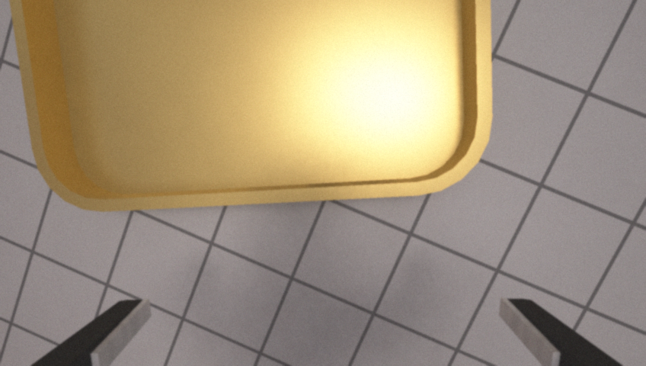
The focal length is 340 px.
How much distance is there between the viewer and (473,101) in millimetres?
166

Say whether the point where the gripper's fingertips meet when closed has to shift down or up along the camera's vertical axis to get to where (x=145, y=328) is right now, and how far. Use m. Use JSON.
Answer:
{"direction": "down", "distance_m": 0.053}

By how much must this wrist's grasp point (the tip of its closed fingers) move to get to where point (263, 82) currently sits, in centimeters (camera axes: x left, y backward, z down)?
(3.3, -8.3, -9.3)

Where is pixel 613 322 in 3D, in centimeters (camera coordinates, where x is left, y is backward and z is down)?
(-16.1, -18.9, 7.7)

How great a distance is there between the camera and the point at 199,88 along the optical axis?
19.2cm

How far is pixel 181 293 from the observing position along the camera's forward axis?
8.27 inches

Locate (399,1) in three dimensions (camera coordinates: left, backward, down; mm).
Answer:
(-40, -178, -95)

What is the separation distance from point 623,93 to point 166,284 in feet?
0.905

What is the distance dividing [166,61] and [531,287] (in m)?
0.241

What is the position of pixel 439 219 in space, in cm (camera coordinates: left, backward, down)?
(-6.5, -19.2, 2.0)

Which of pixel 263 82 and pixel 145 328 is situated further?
pixel 145 328

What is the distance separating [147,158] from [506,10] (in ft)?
0.696

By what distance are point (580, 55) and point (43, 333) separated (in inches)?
14.02

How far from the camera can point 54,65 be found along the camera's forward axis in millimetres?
192

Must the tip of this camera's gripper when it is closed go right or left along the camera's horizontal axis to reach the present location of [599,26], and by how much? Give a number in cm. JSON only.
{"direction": "right", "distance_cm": 14.0}

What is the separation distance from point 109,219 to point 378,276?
0.544 ft

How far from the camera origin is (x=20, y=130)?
0.208 meters

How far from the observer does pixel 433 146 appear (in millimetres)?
185

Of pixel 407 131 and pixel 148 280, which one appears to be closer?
pixel 407 131

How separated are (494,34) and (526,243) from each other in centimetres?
11.4

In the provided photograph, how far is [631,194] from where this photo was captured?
0.595 ft

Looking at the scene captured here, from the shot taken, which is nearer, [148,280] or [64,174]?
[64,174]

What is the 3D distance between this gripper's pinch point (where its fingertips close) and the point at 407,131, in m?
0.112

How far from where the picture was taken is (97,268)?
0.699ft

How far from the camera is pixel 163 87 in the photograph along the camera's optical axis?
0.636 ft
